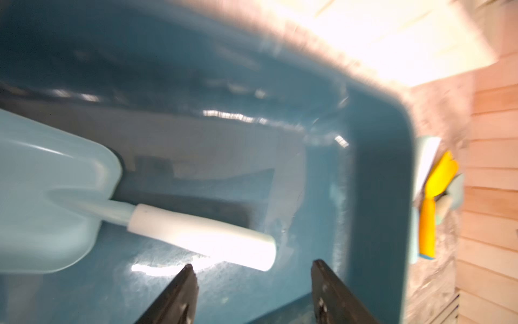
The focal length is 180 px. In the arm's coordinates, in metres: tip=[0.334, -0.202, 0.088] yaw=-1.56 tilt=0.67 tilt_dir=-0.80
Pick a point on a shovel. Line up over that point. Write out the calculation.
Shovel: at (201, 232)
Where the gripper would land: (226, 239)
Gap right in the picture ≈ -0.016 m
Gap up in the picture ≈ 0.005 m
Picture right, in the arm's axes = (cos(yaw), sin(yaw)) = (cos(-1.56), sin(-1.56)) = (0.011, -1.000)
Picture up, in the arm's axes = (-sin(yaw), cos(yaw)) = (1.000, 0.011)
Move = gap right × picture right + gap up × picture up = -0.016 × (0.011, -1.000) + 0.005 × (1.000, 0.011) = (0.005, 0.016) m
Target = tip + move = (0.334, -0.202) + (0.005, 0.016) = (0.339, -0.186) m
Distance to move = √(0.005² + 0.016²) = 0.017 m
Lined up before the move (within 0.02 m)? 0.017 < 0.02, so yes
